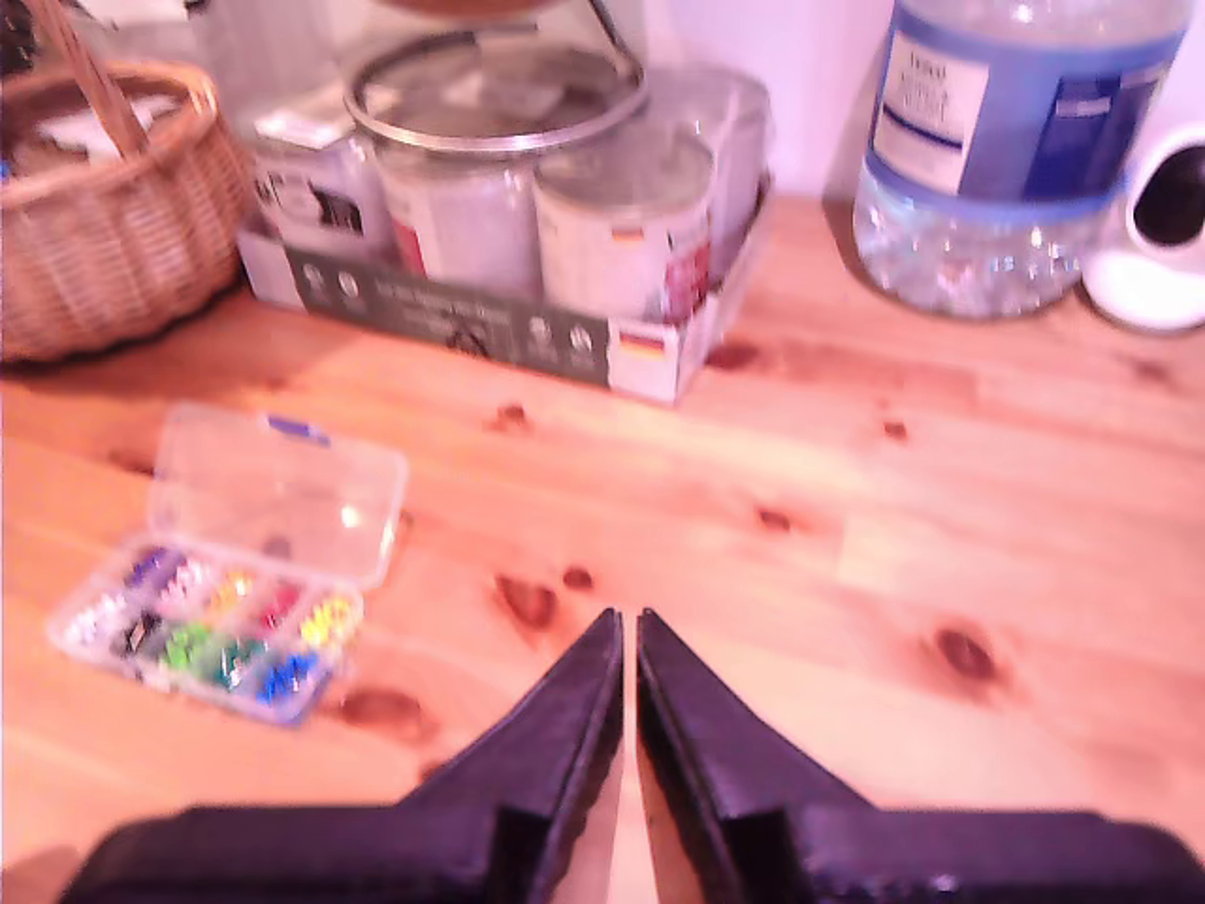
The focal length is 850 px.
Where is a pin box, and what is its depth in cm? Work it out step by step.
Location: (232, 607)
Opposite edges: (182, 690), (283, 420)
Size in pixels = sqrt((283 - 182)**2 + (690 - 420)**2) = 288 px
Real size ~ 13.0 cm
Distance = focal length * real size / size in pixels = 850 * 13.0 / 288 = 38.4 cm
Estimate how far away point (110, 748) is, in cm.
35.2
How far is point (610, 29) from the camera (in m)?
0.564
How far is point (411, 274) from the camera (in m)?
0.508
